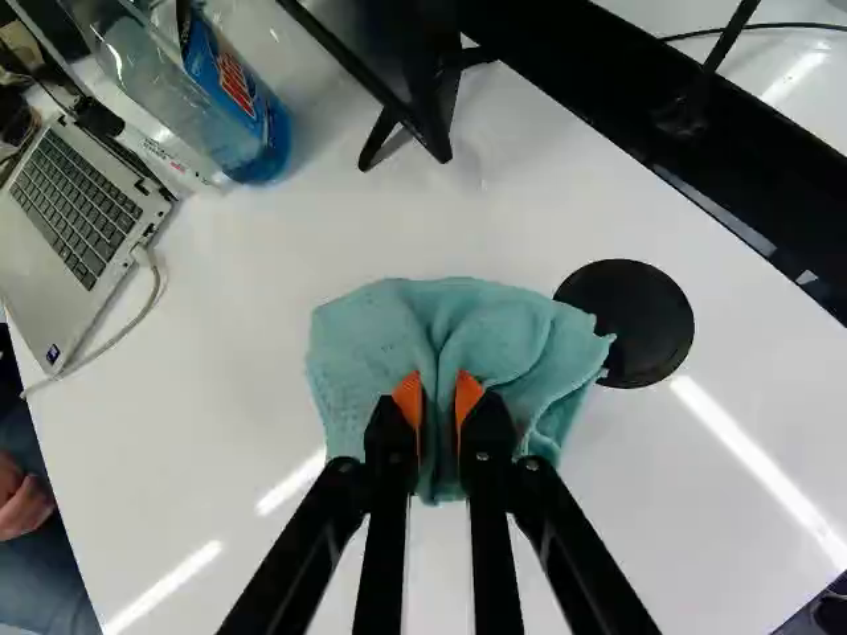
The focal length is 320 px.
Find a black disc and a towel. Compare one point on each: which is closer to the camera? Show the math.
Black disc: at (639, 304), depth ≈ 21.1 cm
Towel: at (531, 347), depth ≈ 18.1 cm
Depths: 18.1 < 21.1
Closer to the camera: towel
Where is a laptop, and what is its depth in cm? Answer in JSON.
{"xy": [77, 205], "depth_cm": 34.6}
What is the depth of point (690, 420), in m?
0.19
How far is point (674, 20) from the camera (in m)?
0.23
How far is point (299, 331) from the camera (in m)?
0.27
